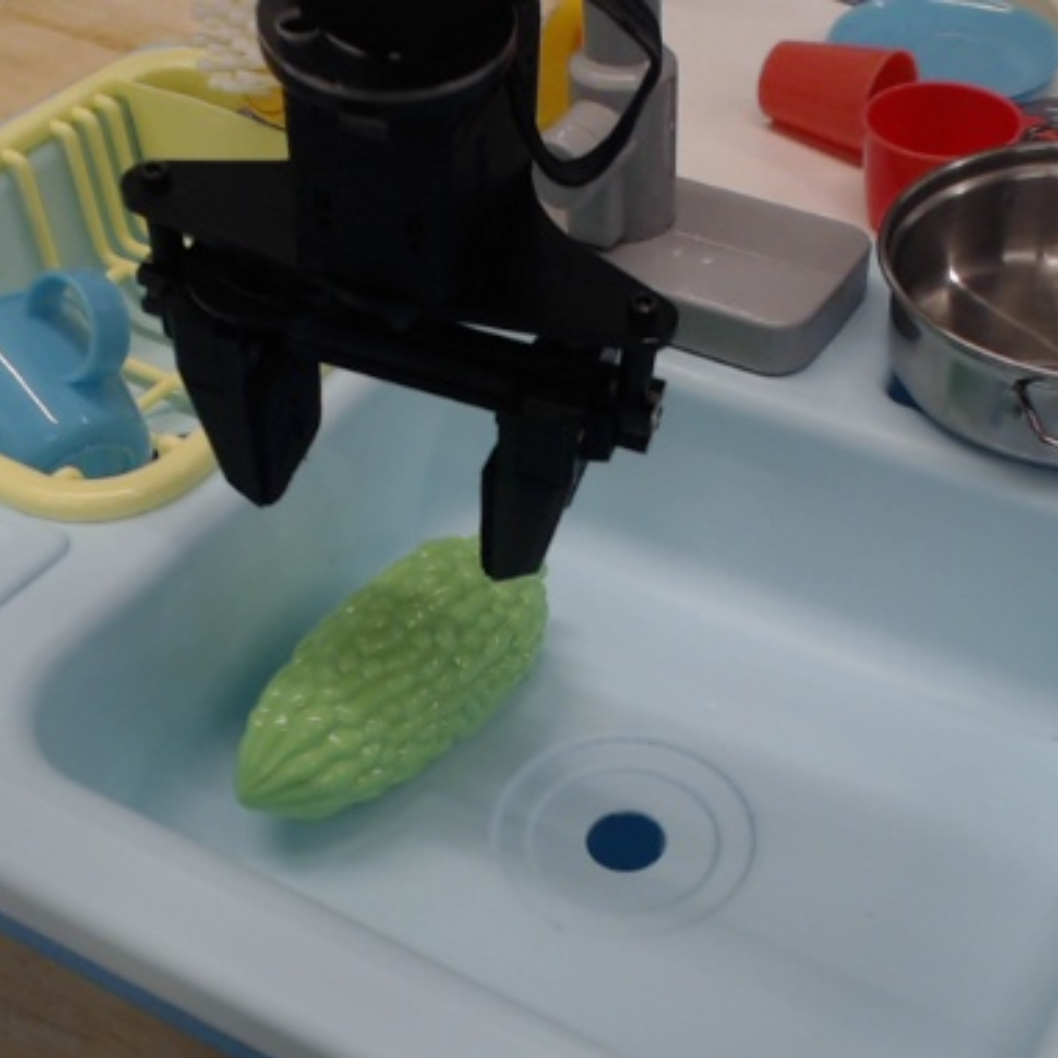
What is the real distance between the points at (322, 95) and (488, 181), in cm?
4.4
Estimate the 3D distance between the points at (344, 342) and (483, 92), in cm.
6.7
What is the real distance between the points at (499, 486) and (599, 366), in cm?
2.9
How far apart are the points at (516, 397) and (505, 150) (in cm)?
4.2
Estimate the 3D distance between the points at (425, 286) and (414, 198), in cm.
1.8
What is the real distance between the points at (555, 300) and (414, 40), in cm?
5.6
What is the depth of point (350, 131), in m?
0.265
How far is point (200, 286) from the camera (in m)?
0.307
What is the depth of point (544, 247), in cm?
29.9
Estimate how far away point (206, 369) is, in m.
0.313
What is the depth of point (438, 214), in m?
0.273
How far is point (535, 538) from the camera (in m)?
0.321
